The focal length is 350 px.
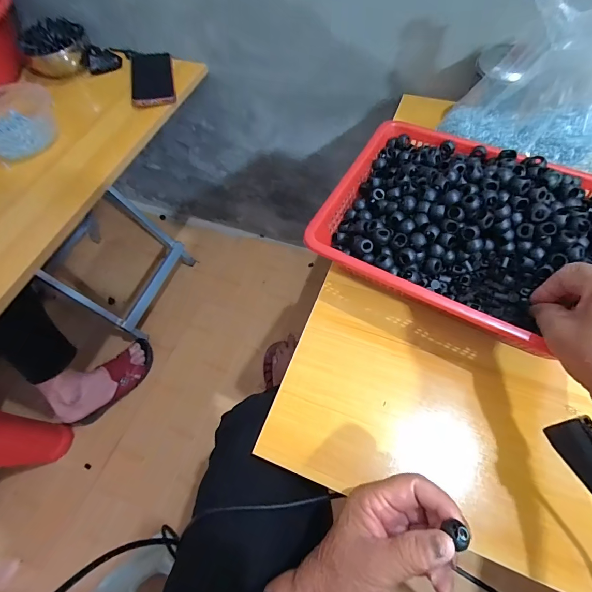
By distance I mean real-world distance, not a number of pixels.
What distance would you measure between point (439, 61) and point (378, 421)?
1.778 feet

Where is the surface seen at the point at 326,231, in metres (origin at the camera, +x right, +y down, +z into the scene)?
(0.034, -0.072, 0.385)

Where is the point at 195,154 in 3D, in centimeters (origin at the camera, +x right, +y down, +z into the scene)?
(-26.2, -36.7, 90.5)

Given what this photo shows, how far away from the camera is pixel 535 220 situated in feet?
1.07

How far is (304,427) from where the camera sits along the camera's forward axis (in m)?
0.33

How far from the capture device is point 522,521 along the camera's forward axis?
11.60 inches

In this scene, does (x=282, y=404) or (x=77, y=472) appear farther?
(x=77, y=472)

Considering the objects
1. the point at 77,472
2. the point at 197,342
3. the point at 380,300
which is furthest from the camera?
the point at 197,342

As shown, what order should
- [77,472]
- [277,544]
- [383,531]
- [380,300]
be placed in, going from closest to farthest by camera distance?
[383,531], [277,544], [380,300], [77,472]

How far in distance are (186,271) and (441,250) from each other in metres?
0.85

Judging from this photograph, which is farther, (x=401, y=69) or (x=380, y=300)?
(x=401, y=69)

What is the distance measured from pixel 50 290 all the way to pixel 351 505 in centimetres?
104.4

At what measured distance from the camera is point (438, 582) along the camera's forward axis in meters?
0.23

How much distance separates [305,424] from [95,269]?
926 millimetres

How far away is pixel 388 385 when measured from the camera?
35.0cm

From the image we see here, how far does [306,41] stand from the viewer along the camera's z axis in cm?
57.3

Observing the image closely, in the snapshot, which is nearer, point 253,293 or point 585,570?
point 585,570

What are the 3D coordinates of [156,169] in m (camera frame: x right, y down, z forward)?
(-0.409, -0.371, 1.019)

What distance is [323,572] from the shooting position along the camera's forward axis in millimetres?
243

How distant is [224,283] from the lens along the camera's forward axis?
103.9 cm

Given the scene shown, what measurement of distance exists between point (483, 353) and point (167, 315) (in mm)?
822

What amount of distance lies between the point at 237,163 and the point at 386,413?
29.15 inches

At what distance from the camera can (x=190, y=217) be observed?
1183mm
